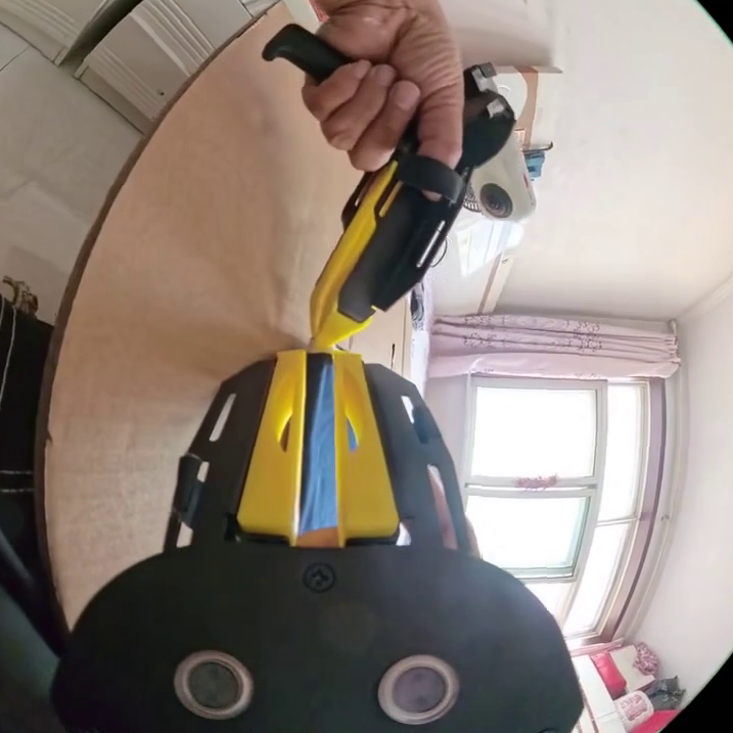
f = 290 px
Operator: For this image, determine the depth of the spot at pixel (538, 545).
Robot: about 4.22 m
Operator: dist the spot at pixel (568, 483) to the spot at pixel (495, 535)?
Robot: about 1.61 m
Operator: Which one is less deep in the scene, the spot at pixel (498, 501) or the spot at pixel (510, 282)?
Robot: the spot at pixel (510, 282)
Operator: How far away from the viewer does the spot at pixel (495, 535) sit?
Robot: about 4.43 m
